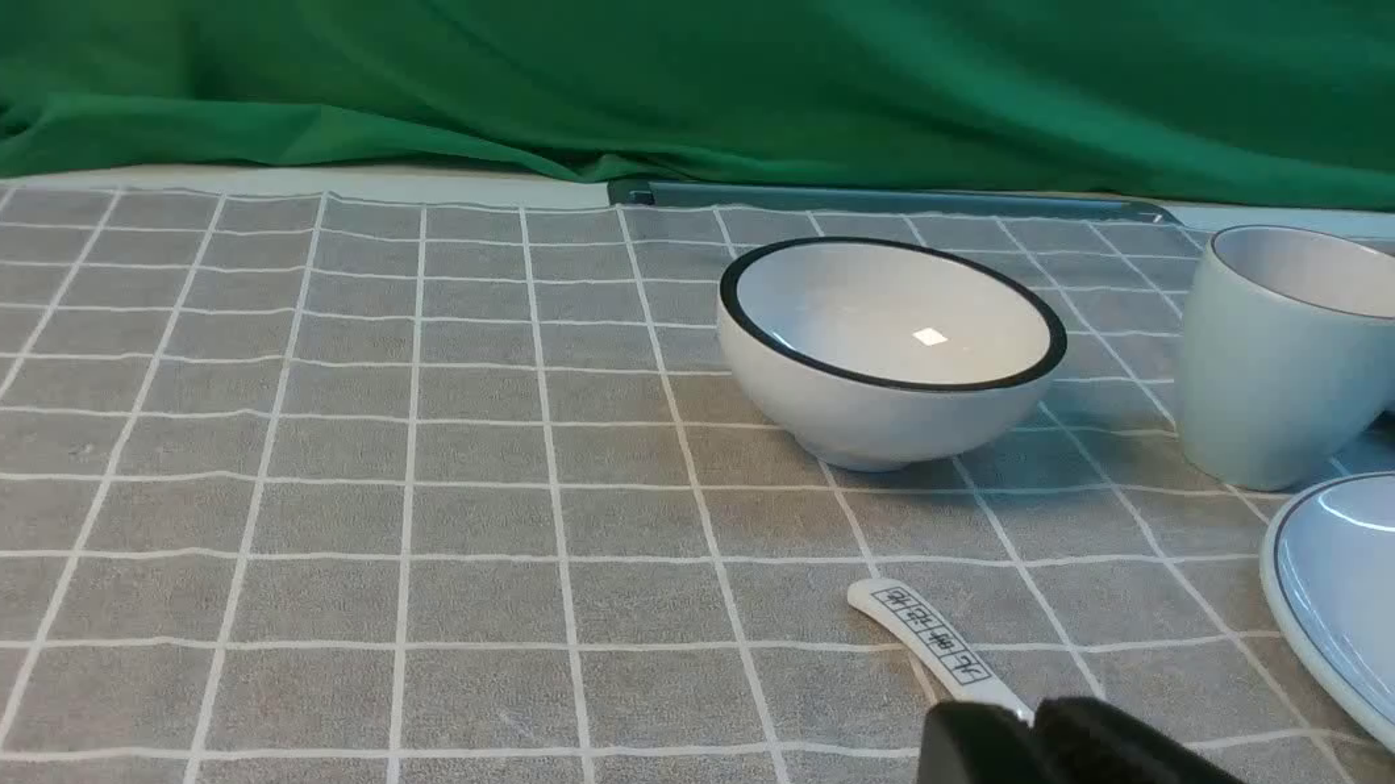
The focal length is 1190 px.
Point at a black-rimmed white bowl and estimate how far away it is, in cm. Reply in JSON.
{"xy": [881, 349], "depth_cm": 43.0}
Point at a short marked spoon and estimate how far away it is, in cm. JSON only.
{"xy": [929, 639], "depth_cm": 32.4}
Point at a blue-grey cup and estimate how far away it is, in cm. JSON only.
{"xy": [1277, 355], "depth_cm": 37.9}
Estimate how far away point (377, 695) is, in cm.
30.6
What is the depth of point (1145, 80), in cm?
61.8
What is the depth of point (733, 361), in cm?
39.1
